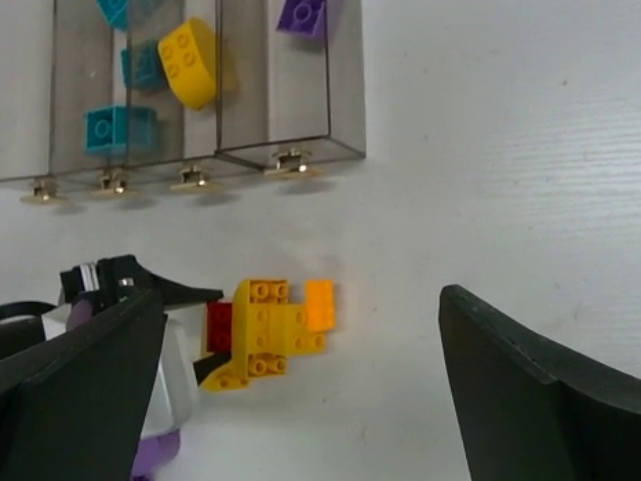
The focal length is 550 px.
- Estimate how far from the lens the point at [280, 212] is. I need it in mm.
- 396 millimetres
- Judge whether the point at [360, 97] lies more than 490 millimetres away from the camera.
- No
- the depth at the point at [423, 470]? I need it in mm.
- 344 millimetres
- which is deeper the point at [57, 382] or the point at [346, 40]
- The point at [346, 40]
